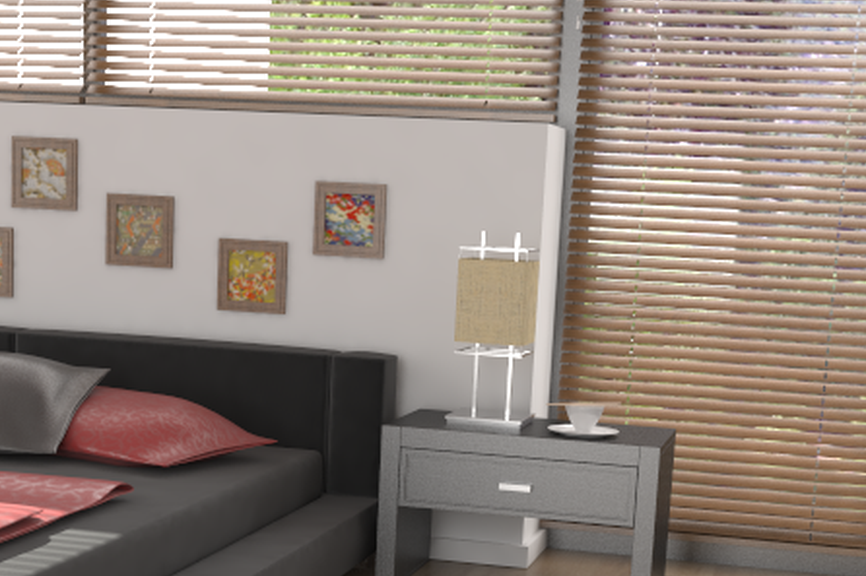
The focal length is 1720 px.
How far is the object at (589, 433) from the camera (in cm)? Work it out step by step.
Edges: (548, 428), (618, 432)
True size ≈ 17.7 cm
Apparent size = √((618 - 548)² + (432 - 428)²) = 70 px
Distance = focal length · true size / apparent size = 1720 · 17.7 / 70 = 434.9 cm
